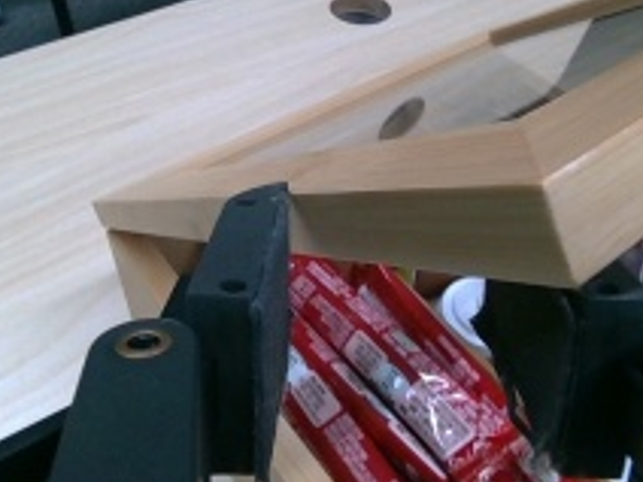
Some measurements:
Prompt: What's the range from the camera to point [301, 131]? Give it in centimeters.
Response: 29.1

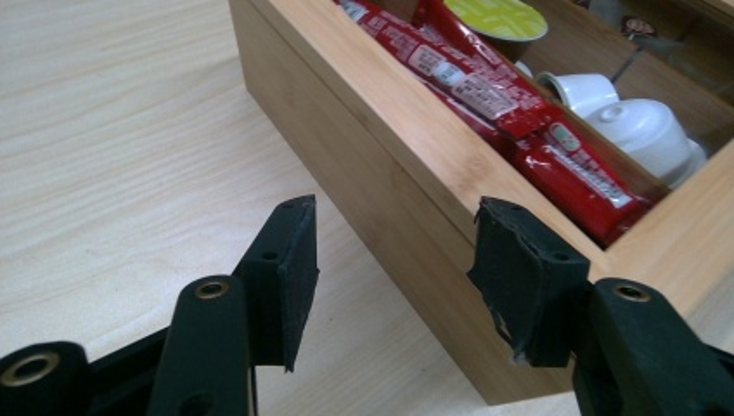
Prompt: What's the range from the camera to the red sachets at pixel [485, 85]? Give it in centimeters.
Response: 14.8

